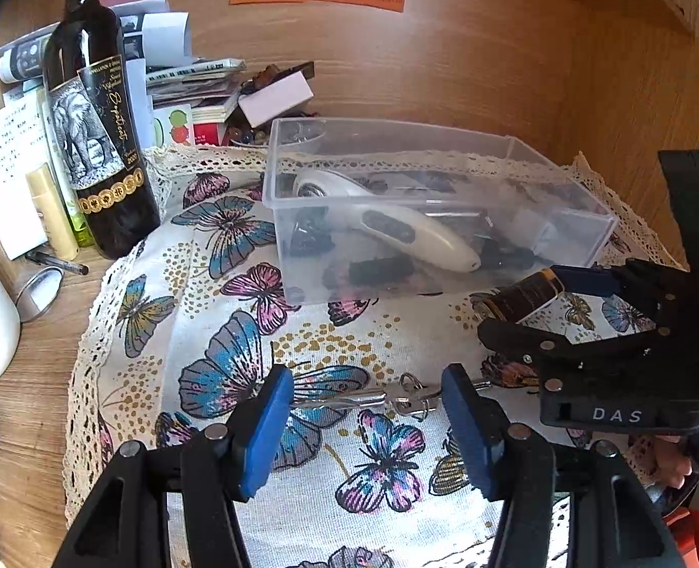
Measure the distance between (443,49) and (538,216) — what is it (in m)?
0.31

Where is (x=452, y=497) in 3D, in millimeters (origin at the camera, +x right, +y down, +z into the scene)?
(45, 96, 111)

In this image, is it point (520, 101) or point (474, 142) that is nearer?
point (474, 142)

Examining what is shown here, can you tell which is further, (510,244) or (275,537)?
(510,244)

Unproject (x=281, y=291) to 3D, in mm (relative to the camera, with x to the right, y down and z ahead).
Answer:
(-43, 5, 194)

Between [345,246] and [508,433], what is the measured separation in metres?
0.12

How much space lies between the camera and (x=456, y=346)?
0.17 metres

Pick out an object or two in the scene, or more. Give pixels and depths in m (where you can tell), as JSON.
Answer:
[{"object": "butterfly cloth", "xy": [245, 279], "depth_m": 0.196}, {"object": "small yellow tube", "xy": [51, 206]}, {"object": "wine bottle", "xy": [95, 132]}]

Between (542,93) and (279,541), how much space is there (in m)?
0.61

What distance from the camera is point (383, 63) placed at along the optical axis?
1.063 ft

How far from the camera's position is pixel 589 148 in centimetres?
35.3

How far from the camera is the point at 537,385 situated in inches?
6.11

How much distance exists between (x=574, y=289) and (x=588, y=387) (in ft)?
0.38

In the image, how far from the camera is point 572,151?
0.39m

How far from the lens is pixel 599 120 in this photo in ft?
1.04

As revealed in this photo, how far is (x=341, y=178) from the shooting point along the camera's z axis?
227 mm

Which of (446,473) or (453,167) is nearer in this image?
(446,473)

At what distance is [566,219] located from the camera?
168 millimetres
